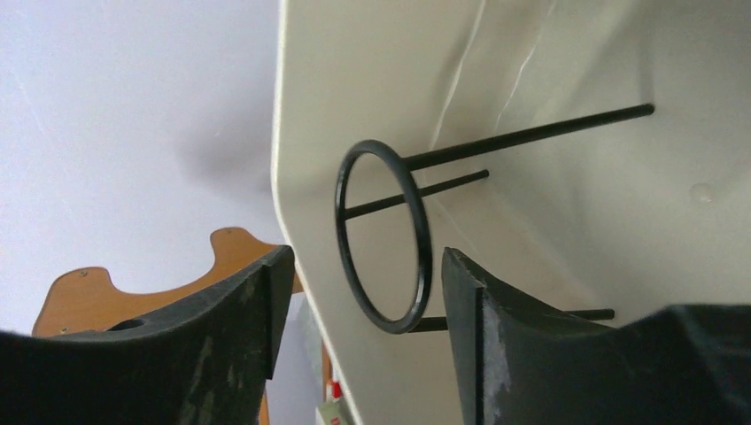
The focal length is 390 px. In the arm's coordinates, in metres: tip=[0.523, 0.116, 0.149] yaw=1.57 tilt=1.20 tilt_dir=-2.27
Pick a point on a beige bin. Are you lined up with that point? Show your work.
Beige bin: at (576, 230)
Spot straight below the gripper: (595, 218)
Error right in the picture: about -0.011 m
Error up in the picture: about -0.010 m
Picture right, in the arm's axes = (cos(yaw), sin(yaw)) = (cos(1.57), sin(1.57)) = (0.001, 1.000)
Picture up, in the arm's axes = (-sin(yaw), cos(yaw)) = (-1.000, 0.001)
Move = error right * picture right + error up * picture up = -0.011 * (0.001, 1.000) + (-0.010) * (-1.000, 0.001) = (0.010, -0.011) m
New position = tip + move = (0.523, 0.116) + (0.010, -0.011) = (0.533, 0.105) m
Length of the move = sqrt(0.010^2 + (-0.011)^2) = 0.015 m
Lined up (within 0.02 m)? 0.015 < 0.02, so yes
